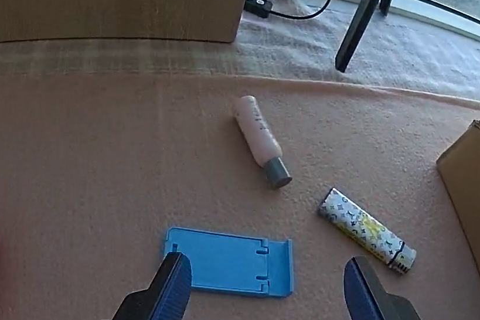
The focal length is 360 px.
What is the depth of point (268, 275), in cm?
21.2
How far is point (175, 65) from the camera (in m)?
0.29
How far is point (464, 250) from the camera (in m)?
0.28
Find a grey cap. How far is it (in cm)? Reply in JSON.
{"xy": [277, 173], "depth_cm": 24.4}
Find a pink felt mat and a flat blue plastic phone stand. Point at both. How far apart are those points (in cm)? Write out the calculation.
Pink felt mat: at (91, 164), depth ≈ 21.9 cm
Flat blue plastic phone stand: at (234, 262), depth ≈ 21.0 cm
Offset across the image ≈ 11.3 cm
Depth offset = 21.9 - 21.0 = 0.9 cm
Distance = √(offset across the image² + depth offset²) = √(11.3² + 0.9²) = 11.3 cm
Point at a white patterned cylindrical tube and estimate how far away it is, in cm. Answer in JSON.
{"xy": [369, 238], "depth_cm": 24.2}
